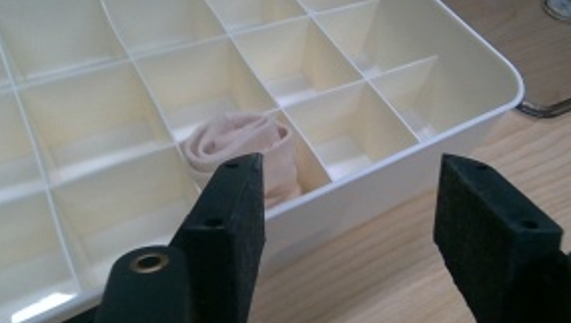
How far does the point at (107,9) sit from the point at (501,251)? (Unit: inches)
The 3D distance between the point at (501,251) and the point at (107,9) comes to 10 inches.
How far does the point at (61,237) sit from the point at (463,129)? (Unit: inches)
The 3D distance between the point at (463,129) and the point at (61,237) comes to 7 inches.
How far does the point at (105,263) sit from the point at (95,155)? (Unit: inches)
The 3D distance between the point at (95,155) and the point at (105,263) comes to 3 inches.
